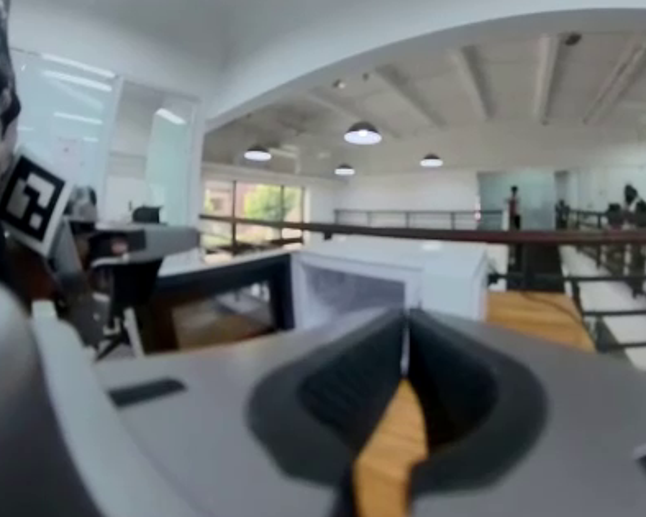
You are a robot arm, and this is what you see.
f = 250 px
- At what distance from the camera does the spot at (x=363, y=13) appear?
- 3.9 feet
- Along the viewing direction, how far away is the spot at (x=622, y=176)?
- 7.2 feet
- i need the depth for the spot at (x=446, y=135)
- 14.9 feet
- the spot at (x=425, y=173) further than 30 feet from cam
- no
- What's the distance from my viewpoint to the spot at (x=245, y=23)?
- 7.6 feet
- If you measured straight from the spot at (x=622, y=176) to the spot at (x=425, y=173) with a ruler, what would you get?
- 13.9 feet
